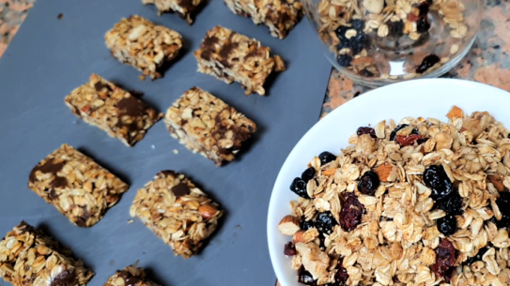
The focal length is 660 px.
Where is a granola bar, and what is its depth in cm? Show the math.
Location: (76, 186)
Edge pixels: (36, 166), (114, 203)
Span in the image = sqrt((114 - 36)**2 + (203 - 166)**2) = 86 px
Real span ~ 5.0 cm
Depth = focal length * real span / span in the image = 660 * 5.0 / 86 = 38.4 cm
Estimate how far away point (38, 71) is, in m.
0.438
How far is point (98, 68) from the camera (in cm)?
43.7
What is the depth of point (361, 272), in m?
0.281
